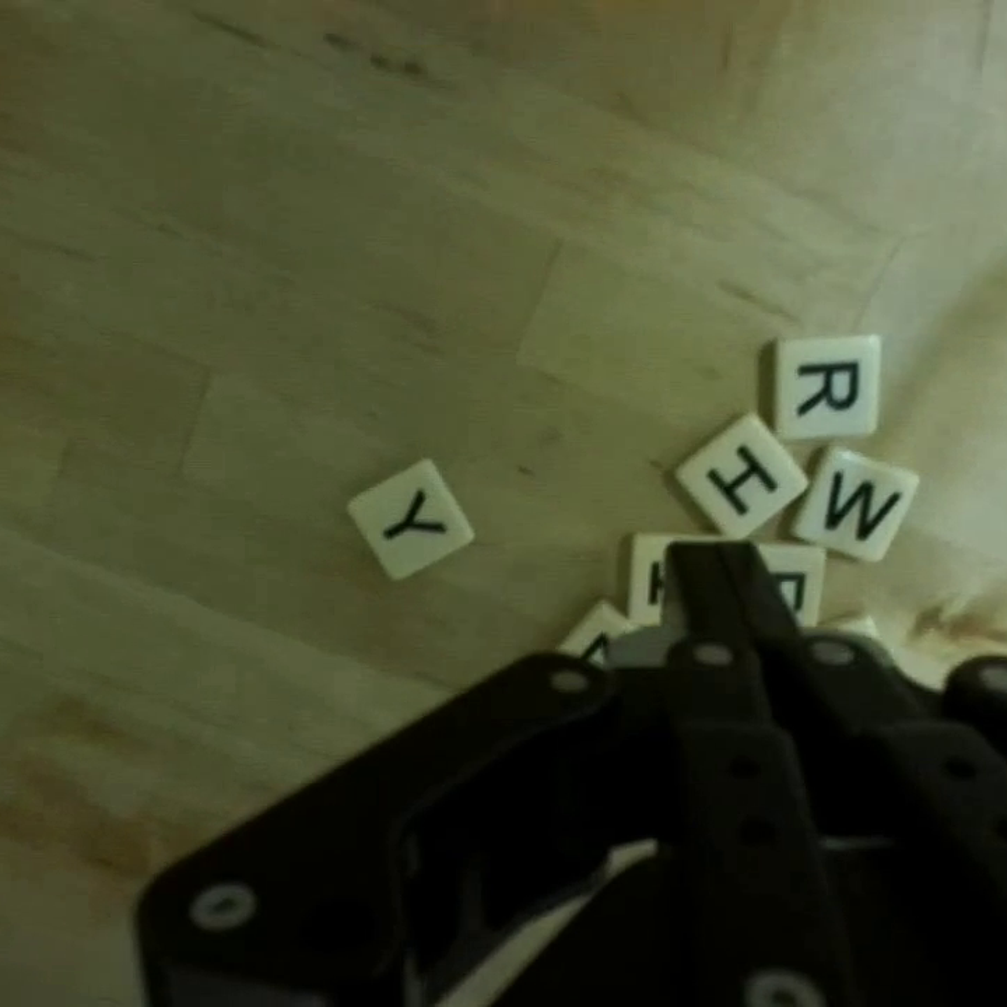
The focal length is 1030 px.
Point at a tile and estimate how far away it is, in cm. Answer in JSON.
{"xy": [410, 519], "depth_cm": 19.8}
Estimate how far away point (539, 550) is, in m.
0.204
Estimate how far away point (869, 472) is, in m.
0.194
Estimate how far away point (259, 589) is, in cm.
20.8
